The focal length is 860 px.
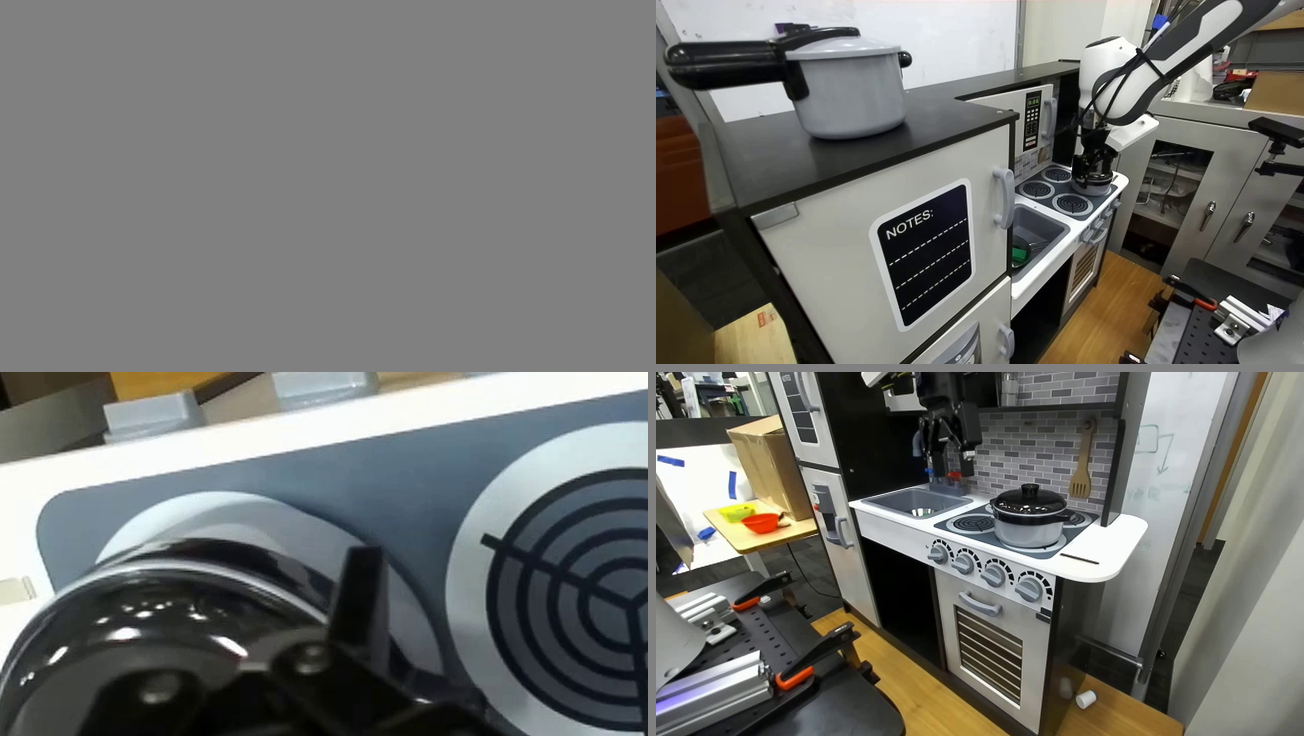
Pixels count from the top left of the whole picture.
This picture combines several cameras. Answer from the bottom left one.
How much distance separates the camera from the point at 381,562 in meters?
0.151

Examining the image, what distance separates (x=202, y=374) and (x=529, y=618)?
0.629 metres

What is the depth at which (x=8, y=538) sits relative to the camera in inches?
12.55

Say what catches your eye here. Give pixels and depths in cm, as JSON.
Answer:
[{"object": "lid", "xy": [149, 645], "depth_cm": 23.3}]

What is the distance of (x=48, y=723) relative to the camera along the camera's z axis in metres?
0.252

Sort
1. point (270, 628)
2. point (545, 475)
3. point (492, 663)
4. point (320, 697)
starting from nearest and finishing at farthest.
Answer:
point (320, 697) → point (270, 628) → point (545, 475) → point (492, 663)

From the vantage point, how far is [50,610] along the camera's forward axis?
0.806ft

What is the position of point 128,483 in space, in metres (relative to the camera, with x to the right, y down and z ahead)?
(-0.063, -0.024, 0.294)

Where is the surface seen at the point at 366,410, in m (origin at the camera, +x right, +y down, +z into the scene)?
(0.013, -0.044, 0.259)

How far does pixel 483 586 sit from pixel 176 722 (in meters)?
0.180

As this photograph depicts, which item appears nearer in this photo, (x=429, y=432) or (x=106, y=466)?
(x=429, y=432)

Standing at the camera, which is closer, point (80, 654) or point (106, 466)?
point (80, 654)

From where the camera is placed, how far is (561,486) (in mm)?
252

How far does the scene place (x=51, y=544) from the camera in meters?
0.315

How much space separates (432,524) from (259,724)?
0.162 m

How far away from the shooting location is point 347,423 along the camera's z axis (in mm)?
263

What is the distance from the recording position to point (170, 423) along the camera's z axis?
33.8 centimetres

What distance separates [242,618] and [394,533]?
0.070 meters
